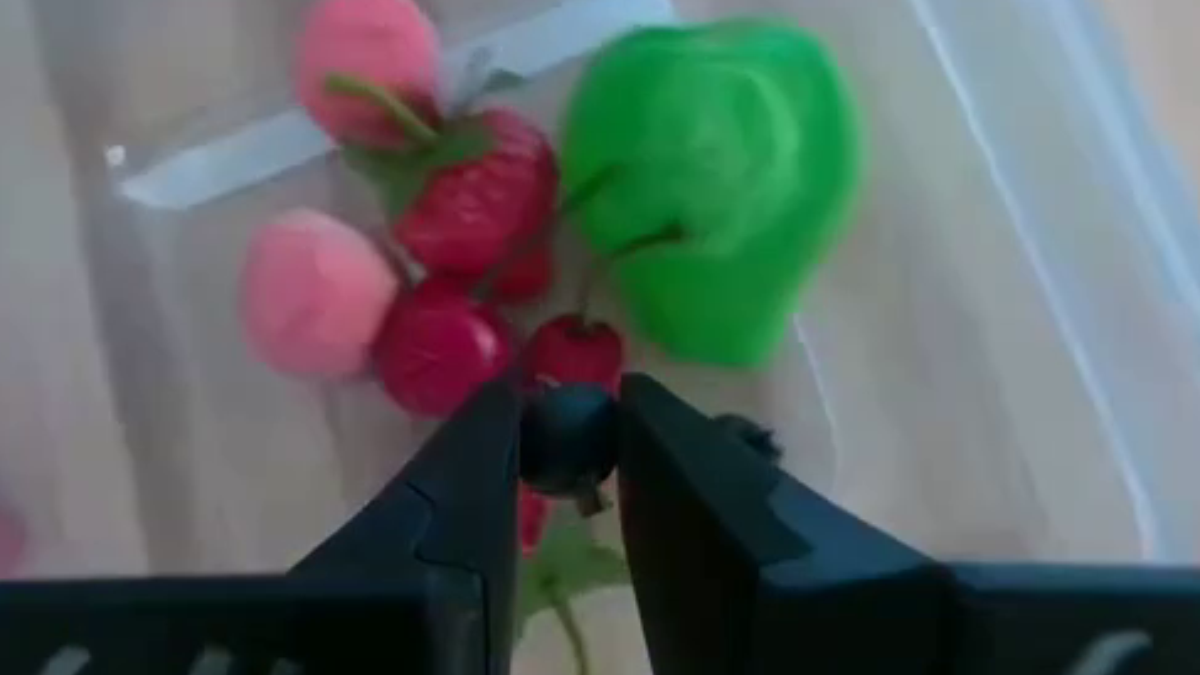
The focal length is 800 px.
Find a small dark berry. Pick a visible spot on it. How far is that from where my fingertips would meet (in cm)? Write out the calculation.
Where the fingertips would meet: pixel (575, 411), depth ≈ 10.9 cm
Small dark berry: pixel (567, 434), depth ≈ 10.1 cm
Ahead = object depth − fingertip depth = 10.1 − 10.9 = -0.8 cm
Right of the fingertips ≈ -0.2 cm
Down from the fingertips ≈ 0.2 cm
Total distance = √(ahead² + right² + down²) = √((-0.8)² + (-0.2)² + 0.2²) = 0.8 cm
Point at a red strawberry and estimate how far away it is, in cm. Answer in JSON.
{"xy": [481, 200], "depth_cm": 13.4}
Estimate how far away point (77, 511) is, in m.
0.16
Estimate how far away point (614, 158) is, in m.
0.12
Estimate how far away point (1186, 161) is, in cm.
15.8
